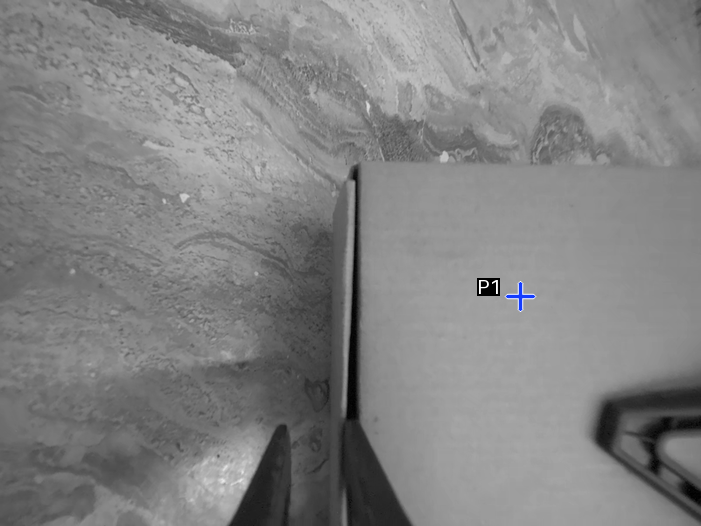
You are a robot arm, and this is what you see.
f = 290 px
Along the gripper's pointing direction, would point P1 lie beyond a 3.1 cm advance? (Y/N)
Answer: N
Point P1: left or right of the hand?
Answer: right
